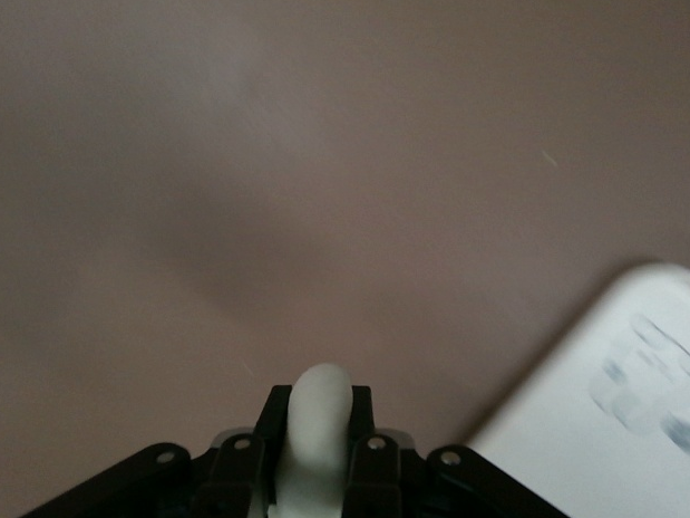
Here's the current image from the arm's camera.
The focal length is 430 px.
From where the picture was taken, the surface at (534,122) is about 27.4 cm away.
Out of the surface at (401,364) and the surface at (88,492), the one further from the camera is the surface at (401,364).
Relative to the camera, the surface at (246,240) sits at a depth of 29.8 cm.
